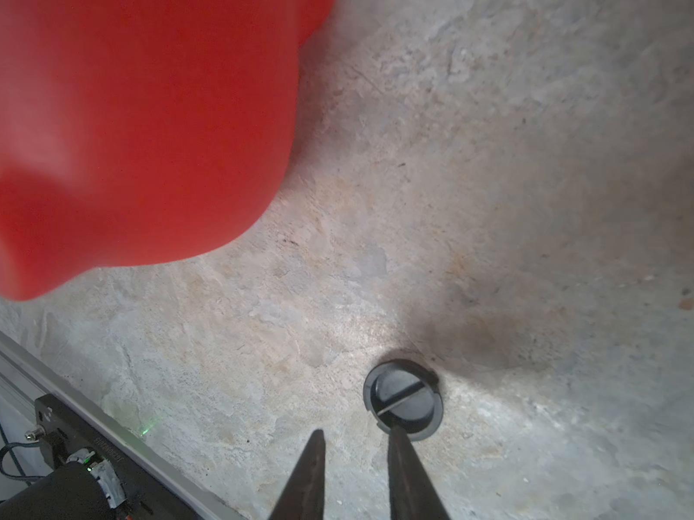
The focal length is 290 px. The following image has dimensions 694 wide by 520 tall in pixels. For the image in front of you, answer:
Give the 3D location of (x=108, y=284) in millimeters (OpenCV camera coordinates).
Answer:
(-175, 17, 220)

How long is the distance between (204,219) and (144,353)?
18.1 centimetres

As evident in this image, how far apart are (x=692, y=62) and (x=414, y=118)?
0.077 m

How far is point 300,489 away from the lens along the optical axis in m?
0.067

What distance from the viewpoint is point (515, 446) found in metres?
0.114

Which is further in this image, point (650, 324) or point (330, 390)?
point (330, 390)

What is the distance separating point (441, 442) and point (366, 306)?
0.067m

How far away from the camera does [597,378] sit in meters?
0.099

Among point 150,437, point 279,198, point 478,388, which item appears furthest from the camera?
point 150,437

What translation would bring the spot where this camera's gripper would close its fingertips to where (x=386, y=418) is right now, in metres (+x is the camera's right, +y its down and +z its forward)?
(0.015, 0.014, 0.040)

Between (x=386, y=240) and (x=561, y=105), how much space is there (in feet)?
0.237

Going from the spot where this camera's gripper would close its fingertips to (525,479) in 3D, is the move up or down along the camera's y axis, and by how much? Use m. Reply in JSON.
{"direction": "down", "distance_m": 0.029}

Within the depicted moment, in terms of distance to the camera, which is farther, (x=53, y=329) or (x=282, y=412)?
(x=53, y=329)

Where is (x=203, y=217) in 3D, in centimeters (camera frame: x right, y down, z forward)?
(-4.2, -1.1, 8.7)

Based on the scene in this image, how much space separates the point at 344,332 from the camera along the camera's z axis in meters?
0.141

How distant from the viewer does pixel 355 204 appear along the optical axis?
129mm

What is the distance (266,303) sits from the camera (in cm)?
15.9

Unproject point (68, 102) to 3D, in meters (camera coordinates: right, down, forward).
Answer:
(-0.052, -0.027, 0.058)

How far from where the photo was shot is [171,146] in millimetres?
72

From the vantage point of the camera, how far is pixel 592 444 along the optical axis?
10.3 centimetres

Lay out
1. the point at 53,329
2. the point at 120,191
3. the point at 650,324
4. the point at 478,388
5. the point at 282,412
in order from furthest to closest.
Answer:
the point at 53,329 → the point at 282,412 → the point at 478,388 → the point at 650,324 → the point at 120,191

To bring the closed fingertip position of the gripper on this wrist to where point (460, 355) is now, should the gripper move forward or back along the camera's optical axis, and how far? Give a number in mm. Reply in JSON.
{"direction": "forward", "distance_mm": 26}

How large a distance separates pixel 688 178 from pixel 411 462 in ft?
0.362

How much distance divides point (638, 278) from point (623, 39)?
0.221 ft

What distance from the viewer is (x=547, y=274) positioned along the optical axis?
0.102 m

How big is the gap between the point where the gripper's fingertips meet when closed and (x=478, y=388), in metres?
0.057

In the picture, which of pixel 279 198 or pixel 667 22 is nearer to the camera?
pixel 667 22
